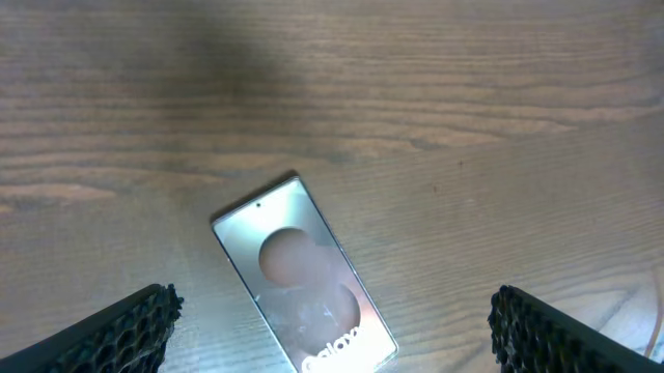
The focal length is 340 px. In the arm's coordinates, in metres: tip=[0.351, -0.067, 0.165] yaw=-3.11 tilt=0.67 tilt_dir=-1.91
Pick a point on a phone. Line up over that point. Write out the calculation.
Phone: pixel (306, 274)
Where the gripper would land: (271, 266)
Gap right in the picture ≈ 0.027 m
Gap up in the picture ≈ -0.006 m
Picture right, in the arm's axes = (cos(yaw), sin(yaw)) = (cos(-3.11), sin(-3.11)) = (-1.000, -0.032)
Picture up, in the arm's axes = (-sin(yaw), cos(yaw)) = (0.032, -1.000)
Move = gap right · picture right + gap up · picture up = 0.027 · (-1.000, -0.032) + (-0.006) · (0.032, -1.000) = (-0.027, 0.005) m
Goal = tip + move = (0.351, -0.067) + (-0.027, 0.005) = (0.324, -0.062) m
Distance to move = √((-0.027)² + 0.005²) = 0.027 m
Lined up before the move (within 0.02 m)? 0.027 ≥ 0.02, so no
